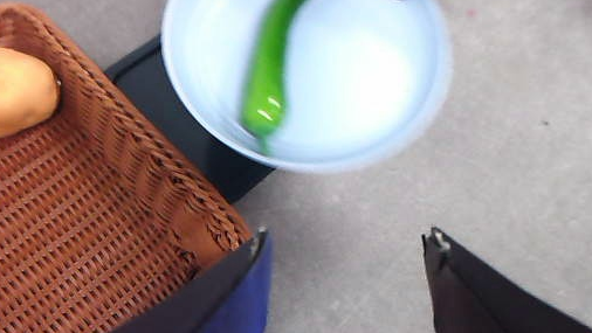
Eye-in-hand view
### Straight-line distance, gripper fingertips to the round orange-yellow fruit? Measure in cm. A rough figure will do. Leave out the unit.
35

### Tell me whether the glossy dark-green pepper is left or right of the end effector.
left

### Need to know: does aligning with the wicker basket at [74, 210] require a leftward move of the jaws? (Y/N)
Y

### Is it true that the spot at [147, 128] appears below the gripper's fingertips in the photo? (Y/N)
N

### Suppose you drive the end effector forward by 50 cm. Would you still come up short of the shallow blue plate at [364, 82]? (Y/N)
N

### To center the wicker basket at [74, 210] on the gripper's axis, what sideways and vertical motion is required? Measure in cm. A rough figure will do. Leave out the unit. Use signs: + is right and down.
(-20, 12)

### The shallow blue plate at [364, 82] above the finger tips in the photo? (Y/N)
Y

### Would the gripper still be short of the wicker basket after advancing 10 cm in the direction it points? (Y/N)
Y

